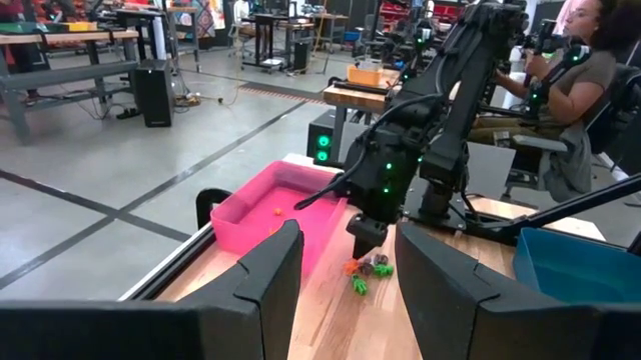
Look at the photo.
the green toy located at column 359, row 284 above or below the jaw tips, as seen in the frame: Below.
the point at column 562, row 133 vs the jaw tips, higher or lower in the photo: Higher.
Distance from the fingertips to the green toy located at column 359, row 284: 42 centimetres.
